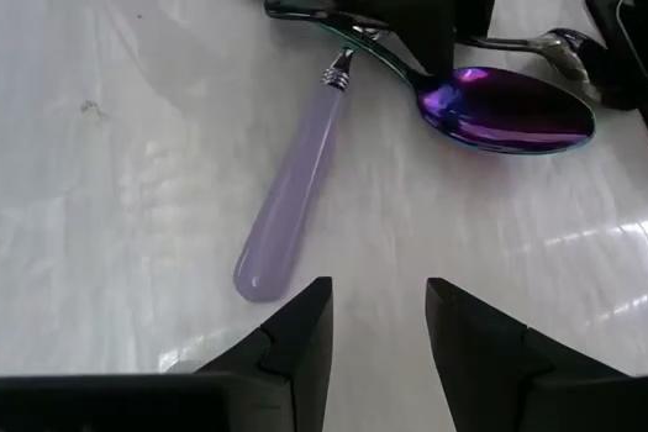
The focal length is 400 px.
Which way, right or left in the image, would the purple spoon at (502, 111) be shoved if the lilac-handled spoon at (269, 254) were pushed straight into it?
Answer:
right
With the camera's leftward direction counted as positive, is the sideways correction the gripper needs to line up with the purple spoon at (502, 111) positive or negative?
Answer:
negative
